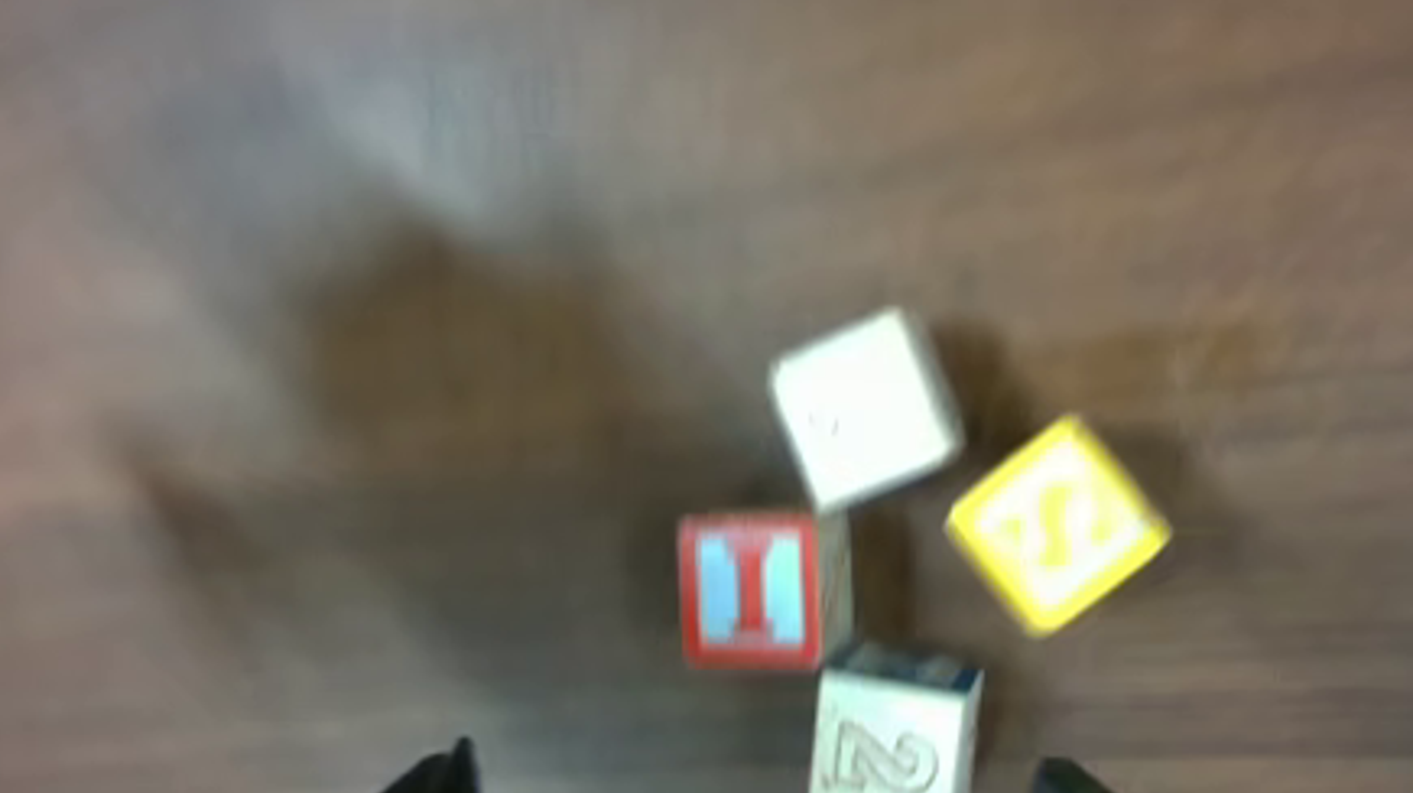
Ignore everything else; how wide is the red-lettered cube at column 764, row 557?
about 3.6 cm
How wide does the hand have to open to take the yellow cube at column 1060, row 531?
about 3.2 cm
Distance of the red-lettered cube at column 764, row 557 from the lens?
about 21.5 cm
